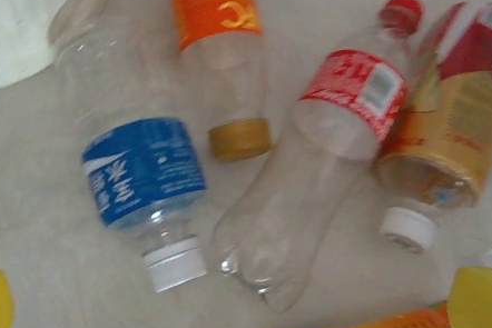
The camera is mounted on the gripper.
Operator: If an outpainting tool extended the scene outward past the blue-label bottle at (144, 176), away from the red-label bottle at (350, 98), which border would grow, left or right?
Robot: Left.
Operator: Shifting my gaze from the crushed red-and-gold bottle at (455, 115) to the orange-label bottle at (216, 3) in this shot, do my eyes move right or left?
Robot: Left.
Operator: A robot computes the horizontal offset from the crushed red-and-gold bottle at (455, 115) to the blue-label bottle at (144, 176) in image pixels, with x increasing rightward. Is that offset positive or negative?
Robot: Negative.
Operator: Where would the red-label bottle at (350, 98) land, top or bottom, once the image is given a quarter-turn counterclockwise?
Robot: Top.
